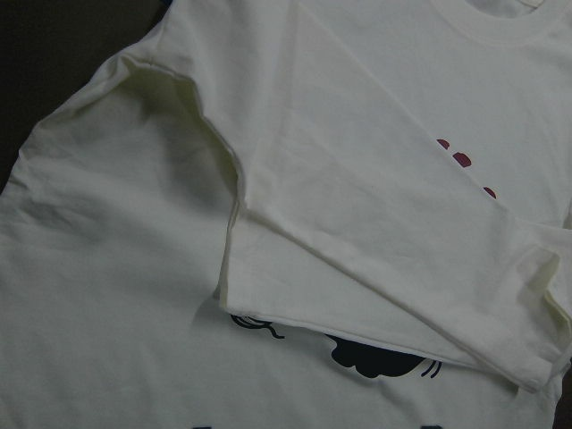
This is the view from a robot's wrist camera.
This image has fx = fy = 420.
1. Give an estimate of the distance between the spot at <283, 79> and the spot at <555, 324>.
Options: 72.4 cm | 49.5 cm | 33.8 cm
33.8 cm
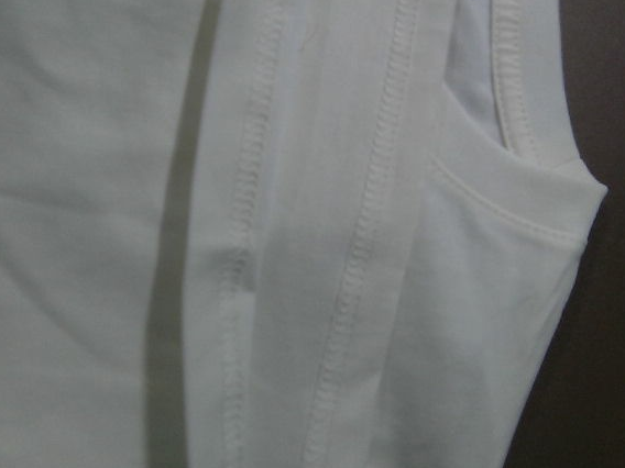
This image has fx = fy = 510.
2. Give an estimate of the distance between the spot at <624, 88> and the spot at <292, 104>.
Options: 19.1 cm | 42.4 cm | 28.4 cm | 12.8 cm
12.8 cm
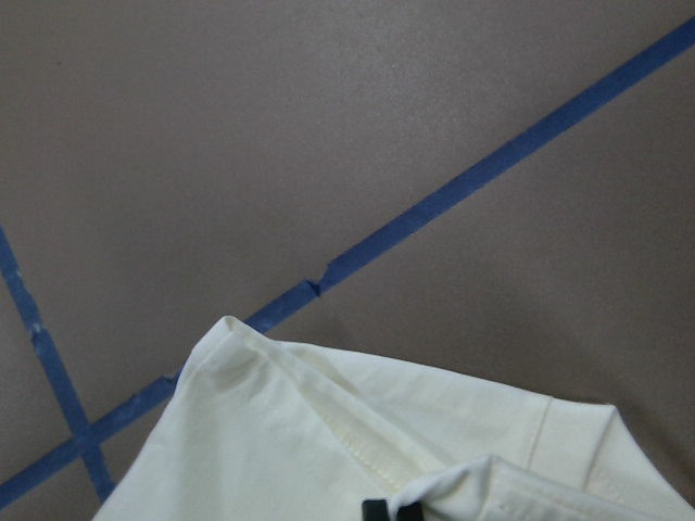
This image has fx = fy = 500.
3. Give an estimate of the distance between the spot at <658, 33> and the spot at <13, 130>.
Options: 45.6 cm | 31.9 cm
31.9 cm
